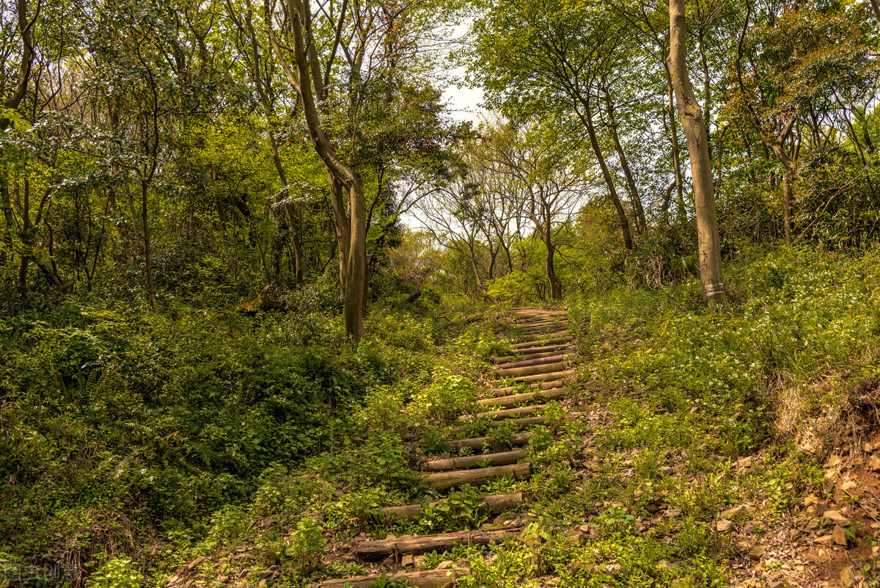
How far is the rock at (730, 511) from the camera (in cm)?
327.5
